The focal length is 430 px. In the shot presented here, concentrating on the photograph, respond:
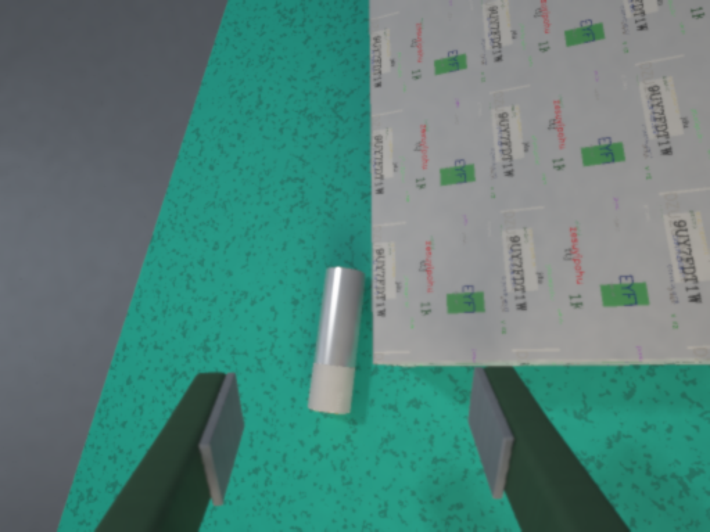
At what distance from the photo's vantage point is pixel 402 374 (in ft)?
0.709

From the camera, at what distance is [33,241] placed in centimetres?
143.5

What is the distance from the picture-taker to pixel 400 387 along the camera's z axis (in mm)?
215

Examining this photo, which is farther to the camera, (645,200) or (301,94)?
(301,94)

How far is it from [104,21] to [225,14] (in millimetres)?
1673

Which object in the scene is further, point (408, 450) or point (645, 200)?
point (408, 450)

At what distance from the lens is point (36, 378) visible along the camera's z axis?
4.229 feet

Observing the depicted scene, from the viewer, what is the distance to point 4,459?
1257 mm

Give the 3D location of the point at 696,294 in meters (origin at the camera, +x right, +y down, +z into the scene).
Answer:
(0.109, 0.009, 0.138)

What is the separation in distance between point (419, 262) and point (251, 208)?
0.139 metres

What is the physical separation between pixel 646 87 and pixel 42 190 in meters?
1.781

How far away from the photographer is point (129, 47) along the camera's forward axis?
1507mm

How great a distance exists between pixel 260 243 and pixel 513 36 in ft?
0.555

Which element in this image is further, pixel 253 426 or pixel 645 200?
pixel 253 426

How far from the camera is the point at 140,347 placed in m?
0.273

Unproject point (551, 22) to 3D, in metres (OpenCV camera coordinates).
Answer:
(0.079, -0.098, 0.175)

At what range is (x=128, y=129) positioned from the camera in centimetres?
141.2
